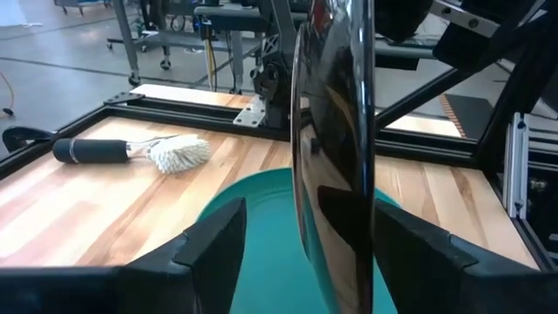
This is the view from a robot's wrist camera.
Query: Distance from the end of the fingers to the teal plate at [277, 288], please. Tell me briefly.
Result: The teal plate lies roughly 20.2 cm from the fingertips.
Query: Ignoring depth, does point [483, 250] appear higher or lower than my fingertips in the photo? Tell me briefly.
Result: Point [483, 250] is lower in the photo.
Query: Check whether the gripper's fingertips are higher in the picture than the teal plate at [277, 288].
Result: Yes.
